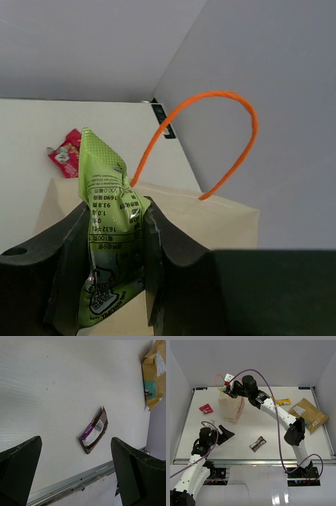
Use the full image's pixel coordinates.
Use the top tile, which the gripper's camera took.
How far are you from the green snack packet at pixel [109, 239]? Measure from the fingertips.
Roughly 3.7 cm.
